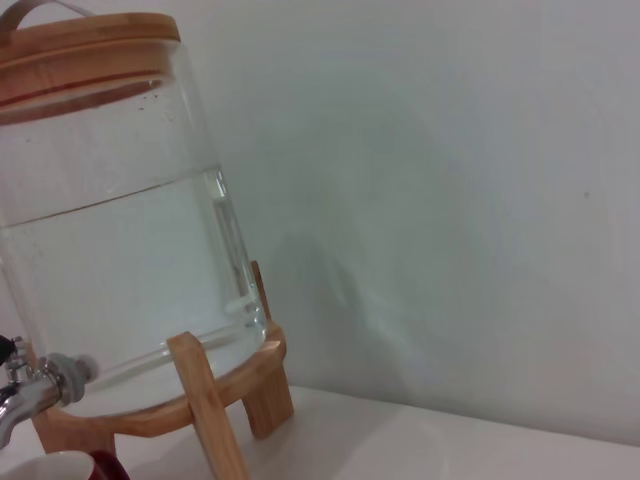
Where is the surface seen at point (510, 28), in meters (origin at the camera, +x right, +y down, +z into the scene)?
(0.106, -0.124, 0.354)

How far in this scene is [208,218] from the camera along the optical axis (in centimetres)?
37.4

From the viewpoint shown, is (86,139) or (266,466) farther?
(266,466)

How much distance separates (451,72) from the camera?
1.262 feet

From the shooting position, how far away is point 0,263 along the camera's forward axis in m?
0.370

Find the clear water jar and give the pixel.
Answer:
[126,239]

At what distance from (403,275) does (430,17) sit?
0.609ft

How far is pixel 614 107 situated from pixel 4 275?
0.368m

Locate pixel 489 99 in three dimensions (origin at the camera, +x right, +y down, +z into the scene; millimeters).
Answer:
(100, -88, 375)

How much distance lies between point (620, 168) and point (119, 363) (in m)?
0.311

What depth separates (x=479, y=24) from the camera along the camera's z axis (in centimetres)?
36.4

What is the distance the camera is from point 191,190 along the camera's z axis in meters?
0.367

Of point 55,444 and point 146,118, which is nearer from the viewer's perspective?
point 146,118

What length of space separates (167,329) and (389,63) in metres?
0.226

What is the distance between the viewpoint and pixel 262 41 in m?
0.476

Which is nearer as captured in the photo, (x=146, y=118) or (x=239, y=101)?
(x=146, y=118)

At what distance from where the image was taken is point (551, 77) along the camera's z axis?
34.8cm

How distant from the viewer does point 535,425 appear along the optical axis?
0.433 metres
